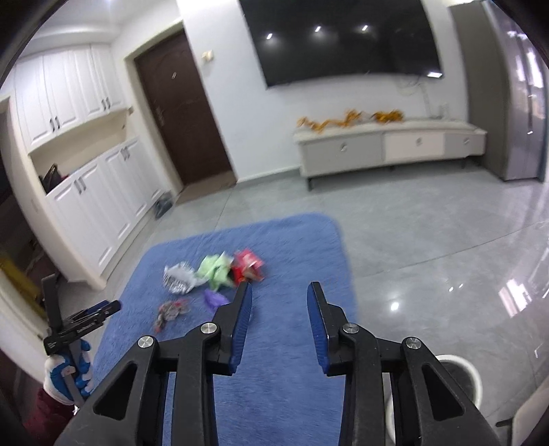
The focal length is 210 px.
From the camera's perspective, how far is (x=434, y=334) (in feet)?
1.850

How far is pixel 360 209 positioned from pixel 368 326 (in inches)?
30.85

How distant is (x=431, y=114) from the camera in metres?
1.325

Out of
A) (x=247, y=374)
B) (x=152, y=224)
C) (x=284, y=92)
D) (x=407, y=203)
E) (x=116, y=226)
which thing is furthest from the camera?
(x=152, y=224)

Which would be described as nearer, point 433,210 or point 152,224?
point 433,210

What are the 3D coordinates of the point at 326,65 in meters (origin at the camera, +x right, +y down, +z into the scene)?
(0.351, -1.236, 1.168)

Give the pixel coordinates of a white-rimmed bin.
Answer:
(470,374)

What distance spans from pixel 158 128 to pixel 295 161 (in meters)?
1.824

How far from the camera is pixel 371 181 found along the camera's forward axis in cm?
150.4

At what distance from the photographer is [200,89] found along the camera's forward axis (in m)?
1.847

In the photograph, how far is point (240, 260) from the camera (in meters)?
0.403

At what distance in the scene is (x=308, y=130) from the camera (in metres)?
1.514

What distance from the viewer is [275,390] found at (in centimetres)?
23.2

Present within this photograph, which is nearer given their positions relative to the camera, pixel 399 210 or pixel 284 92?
pixel 399 210

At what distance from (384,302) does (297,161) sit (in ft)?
4.568

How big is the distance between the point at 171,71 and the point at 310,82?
1690 millimetres

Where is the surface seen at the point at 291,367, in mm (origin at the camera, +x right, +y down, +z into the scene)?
(17, 189, 254)

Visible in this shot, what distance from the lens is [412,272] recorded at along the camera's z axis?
808mm
